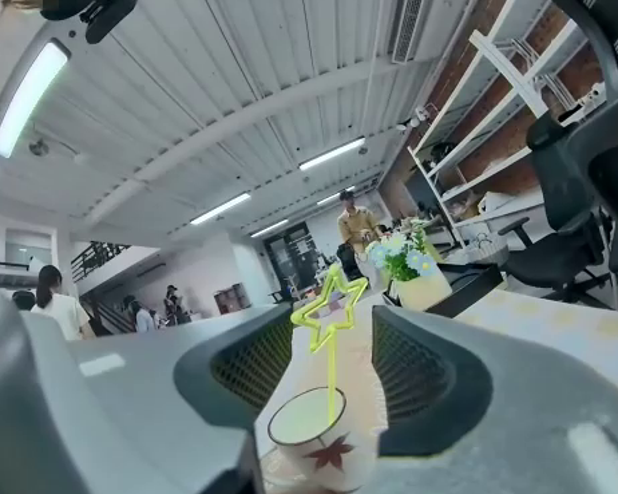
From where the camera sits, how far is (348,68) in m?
1.711

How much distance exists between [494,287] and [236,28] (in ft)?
7.080

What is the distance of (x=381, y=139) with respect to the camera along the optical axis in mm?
3722

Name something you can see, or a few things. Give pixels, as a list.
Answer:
- star (332, 301)
- cup (309, 438)

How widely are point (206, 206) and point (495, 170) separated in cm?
459.4

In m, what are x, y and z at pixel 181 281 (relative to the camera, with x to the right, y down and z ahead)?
(-3.369, 1.004, 5.093)

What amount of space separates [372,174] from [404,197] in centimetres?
105.7

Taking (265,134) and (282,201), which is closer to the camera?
(265,134)

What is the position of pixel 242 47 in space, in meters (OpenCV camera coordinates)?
(-0.638, -1.654, 1.207)

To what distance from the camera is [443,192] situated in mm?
2559

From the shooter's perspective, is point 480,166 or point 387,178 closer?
point 480,166

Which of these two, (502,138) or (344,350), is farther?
(502,138)

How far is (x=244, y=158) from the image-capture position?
287.3cm

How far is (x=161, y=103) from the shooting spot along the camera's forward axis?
1441 mm

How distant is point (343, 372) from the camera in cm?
37.1

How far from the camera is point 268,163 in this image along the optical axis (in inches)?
129.21

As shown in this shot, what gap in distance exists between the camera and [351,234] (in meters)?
2.424

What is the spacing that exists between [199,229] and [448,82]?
217.19 inches
